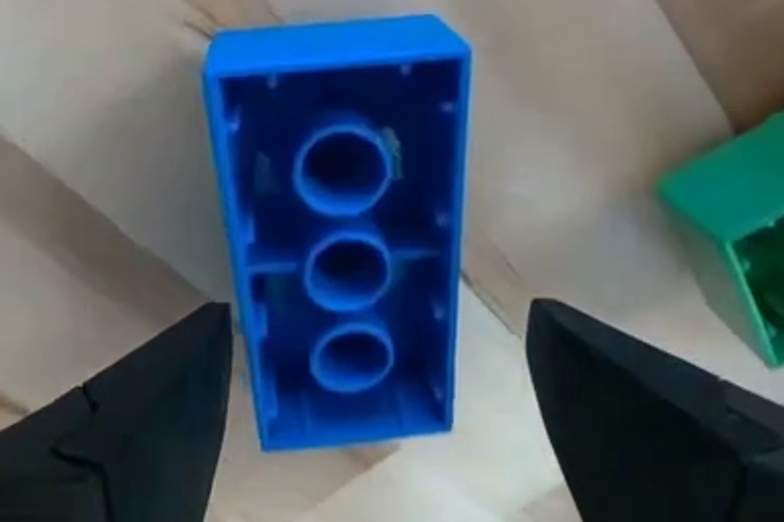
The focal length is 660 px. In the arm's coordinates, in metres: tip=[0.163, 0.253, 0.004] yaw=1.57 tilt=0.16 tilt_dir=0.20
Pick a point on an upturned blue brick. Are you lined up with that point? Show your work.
Upturned blue brick: at (339, 230)
Spot straight below the gripper: (388, 326)
Offset right in the image ≈ -0.008 m
Offset up in the image ≈ 0.023 m
Image right, in the arm's axes = (cos(yaw), sin(yaw)) = (cos(1.57), sin(1.57)) = (0.001, 1.000)
Image up, in the arm's axes = (-sin(yaw), cos(yaw)) = (-1.000, 0.001)
Move = offset right × image right + offset up × image up = -0.008 × (0.001, 1.000) + 0.023 × (-1.000, 0.001) = (-0.023, -0.008) m
Goal = tip + move = (0.163, 0.253) + (-0.023, -0.008) = (0.140, 0.245) m
Length of the move = √((-0.023)² + (-0.008)²) = 0.024 m
Lined up (within 0.02 m)? 0.024 ≥ 0.02, so no
